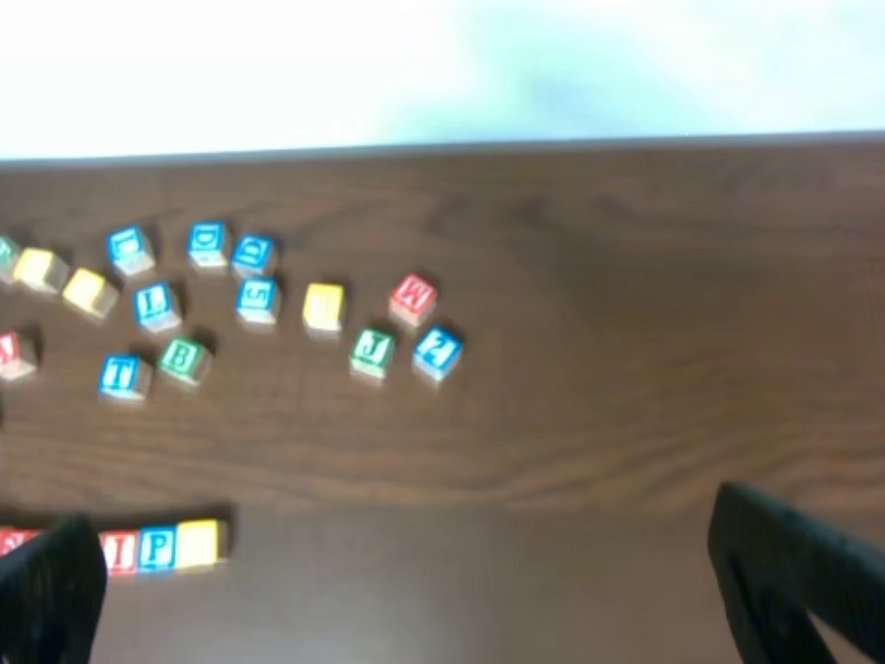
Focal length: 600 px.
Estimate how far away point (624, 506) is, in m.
0.47
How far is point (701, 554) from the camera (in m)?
0.45
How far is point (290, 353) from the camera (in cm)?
53.4
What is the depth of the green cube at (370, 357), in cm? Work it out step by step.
Real span ≈ 4.0 cm
Opposite edges: (364, 376), (379, 332)
Apparent span = √((379 - 364)² + (376 - 332)²) = 46 px
Depth = focal length × real span / apparent span = 600 × 4.0 / 46 = 52.2 cm
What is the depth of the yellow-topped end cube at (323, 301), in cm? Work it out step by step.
Real span ≈ 4.0 cm
Opposite edges: (321, 331), (325, 285)
Apparent span = √((325 - 321)² + (331 - 285)²) = 46 px
Depth = focal length × real span / apparent span = 600 × 4.0 / 46 = 52.2 cm
